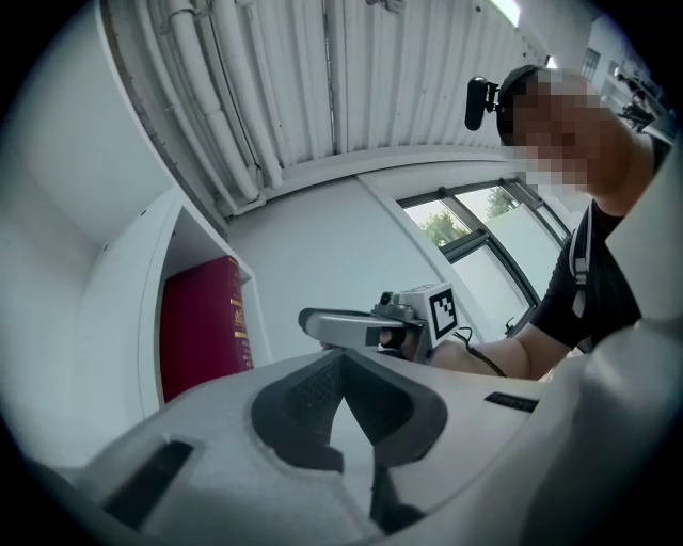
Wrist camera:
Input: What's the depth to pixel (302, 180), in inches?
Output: roughly 42.1 in
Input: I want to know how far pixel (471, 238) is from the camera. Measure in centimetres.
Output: roughly 122.7 cm
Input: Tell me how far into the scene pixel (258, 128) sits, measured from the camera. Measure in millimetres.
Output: roughly 539 mm
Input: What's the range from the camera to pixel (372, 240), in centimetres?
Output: roughly 89.4 cm
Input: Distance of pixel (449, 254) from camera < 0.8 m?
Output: no
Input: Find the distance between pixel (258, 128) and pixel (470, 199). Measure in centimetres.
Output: roughly 227.2 cm
